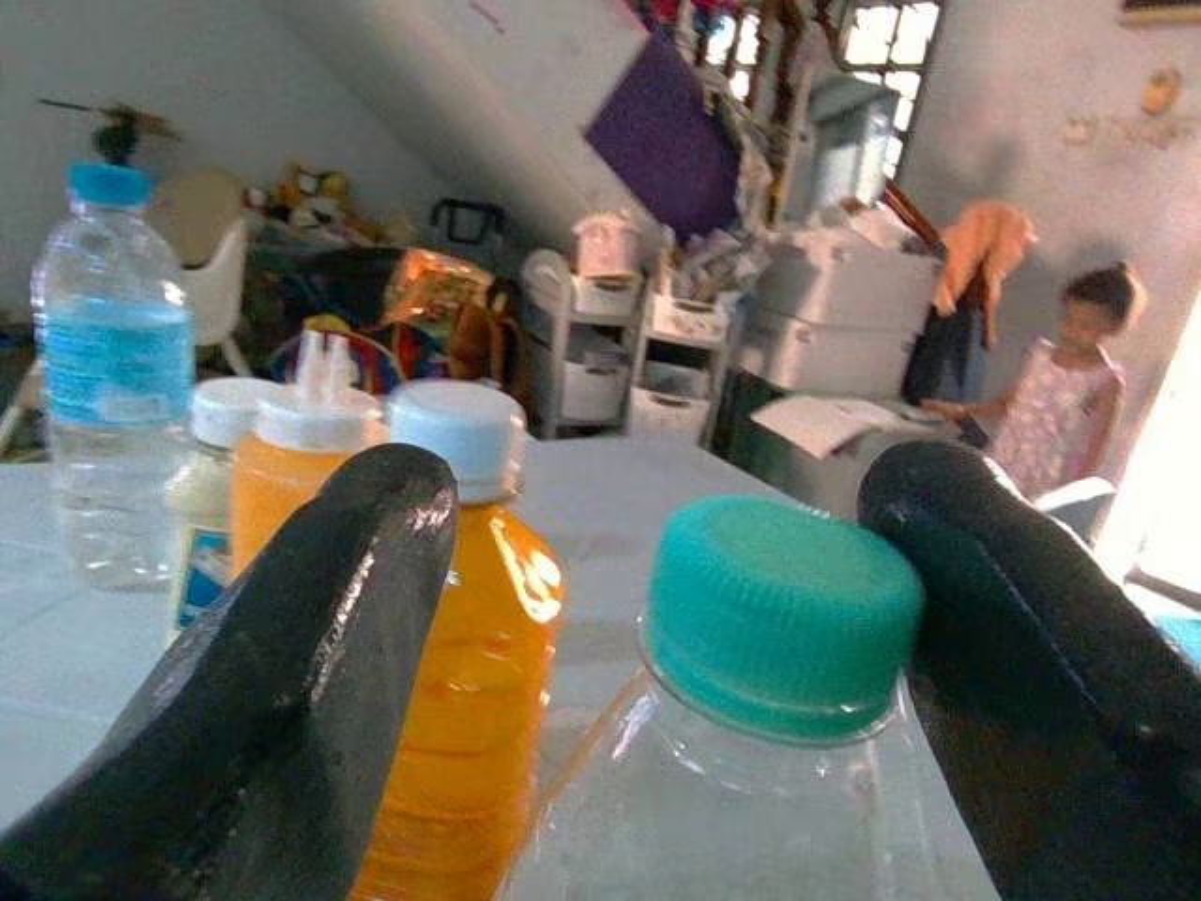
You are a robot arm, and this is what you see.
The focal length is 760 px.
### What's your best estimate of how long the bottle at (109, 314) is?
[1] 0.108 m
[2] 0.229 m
[2] 0.229 m

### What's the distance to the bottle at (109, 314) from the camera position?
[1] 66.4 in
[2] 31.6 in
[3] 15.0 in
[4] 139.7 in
[3] 15.0 in

